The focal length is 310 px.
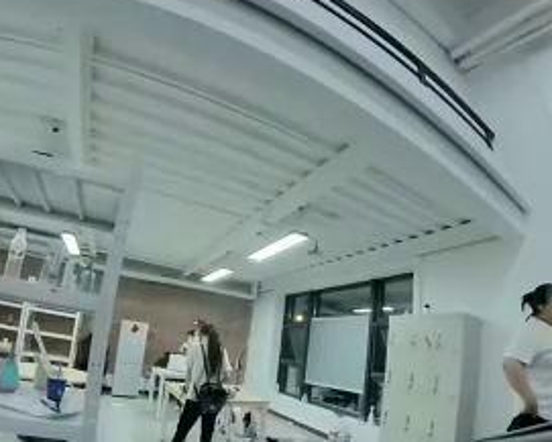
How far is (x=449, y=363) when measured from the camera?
2.502 metres

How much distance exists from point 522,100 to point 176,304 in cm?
628.5

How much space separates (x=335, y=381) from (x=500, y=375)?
2.769 meters

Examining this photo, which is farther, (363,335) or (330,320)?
(330,320)

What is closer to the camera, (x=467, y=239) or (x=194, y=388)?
(x=194, y=388)

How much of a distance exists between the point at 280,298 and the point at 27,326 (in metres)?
4.800

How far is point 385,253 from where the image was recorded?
4149 mm

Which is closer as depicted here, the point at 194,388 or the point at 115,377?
the point at 194,388

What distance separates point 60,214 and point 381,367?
4.255 m

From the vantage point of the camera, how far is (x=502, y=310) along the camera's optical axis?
2.625 metres

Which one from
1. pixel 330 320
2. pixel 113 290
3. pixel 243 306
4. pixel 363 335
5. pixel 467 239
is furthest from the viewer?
pixel 243 306

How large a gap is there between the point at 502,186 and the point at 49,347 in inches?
279.64

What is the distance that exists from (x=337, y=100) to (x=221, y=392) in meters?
2.463

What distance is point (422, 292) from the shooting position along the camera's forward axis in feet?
11.538

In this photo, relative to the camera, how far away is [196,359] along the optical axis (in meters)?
2.592

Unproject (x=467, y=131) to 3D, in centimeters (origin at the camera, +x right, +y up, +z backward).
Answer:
(144.1, 73.4, -216.8)

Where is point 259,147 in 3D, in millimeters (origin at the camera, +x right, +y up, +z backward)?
(-131, 599, -2537)

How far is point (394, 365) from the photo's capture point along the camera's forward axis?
297.0cm

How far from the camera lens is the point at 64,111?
2142 mm

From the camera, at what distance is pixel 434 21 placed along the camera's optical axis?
336.1 centimetres

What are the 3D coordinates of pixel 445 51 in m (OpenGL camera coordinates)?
(2.168, 2.300, -3.669)

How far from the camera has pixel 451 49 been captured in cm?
365.2

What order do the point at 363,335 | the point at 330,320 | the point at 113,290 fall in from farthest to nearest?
1. the point at 330,320
2. the point at 363,335
3. the point at 113,290
